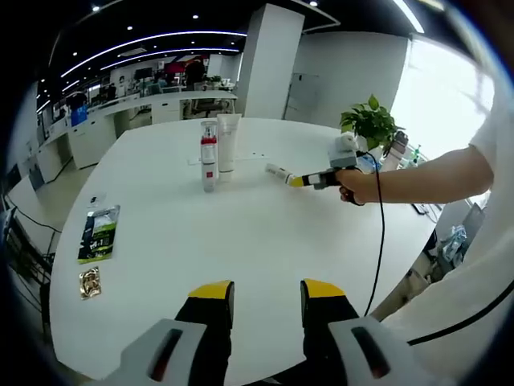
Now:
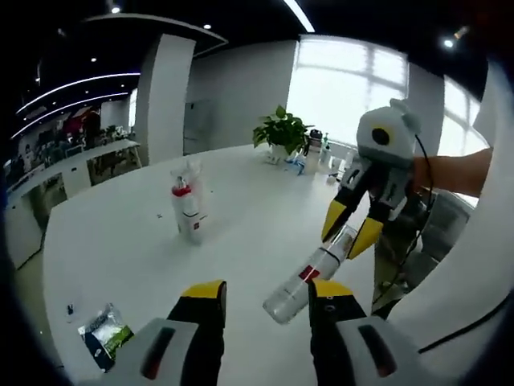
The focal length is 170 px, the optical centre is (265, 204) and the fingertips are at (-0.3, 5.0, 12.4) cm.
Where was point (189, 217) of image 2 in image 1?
[204, 164]
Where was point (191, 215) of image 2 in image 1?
[206, 163]
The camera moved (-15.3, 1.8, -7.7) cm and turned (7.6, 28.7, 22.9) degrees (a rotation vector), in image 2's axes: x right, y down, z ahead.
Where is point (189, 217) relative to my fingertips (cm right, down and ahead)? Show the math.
Match in image 1: (204, 164)
Lens distortion: small
Corrected for the turn = (204, 164) rotated by (-7.6, -28.7, -22.9) degrees = (65, 235)
Disparity in x = 65 - 189 = -124 px
Pixels from centre = 65 - 265 = -200 px
Depth = (focal length * move right - pixels from centre * move ahead) / disparity = (170 * (-15.3) - (-200) * (-7.7)) / (-124) = (-2601 - 1540) / (-124) = -4141 / (-124) = 33.4 cm
Right of the camera: about -16.1 cm
Down from the camera: about 2.8 cm
From the fingertips = (right, down, depth) - fingertips = (-16.1, 2.8, 33.4) - (-0.3, 5.0, 12.4) = (-15.8, -2.2, 21.0) cm
Between the fingers? no
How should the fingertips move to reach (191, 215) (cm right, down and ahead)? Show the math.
Match in image 1: (206, 163)
Lens distortion: small
Corrected for the turn = (206, 163) rotated by (-7.6, -28.7, -22.9) degrees = (69, 232)
Disparity in x = 69 - 191 = -122 px
Pixels from centre = 69 - 265 = -196 px
Depth = (focal length * move right - pixels from centre * move ahead) / disparity = (170 * (-15.3) - (-196) * (-7.7)) / (-122) = (-2601 - 1509.2) / (-122) = -4110.2 / (-122) = 33.7 cm
Right of the camera: about -15.7 cm
Down from the camera: about 2.3 cm
From the fingertips = (right, down, depth) - fingertips = (-15.7, 2.3, 33.7) - (-0.3, 5.0, 12.4) = (-15.4, -2.7, 21.3) cm
Between the fingers? no
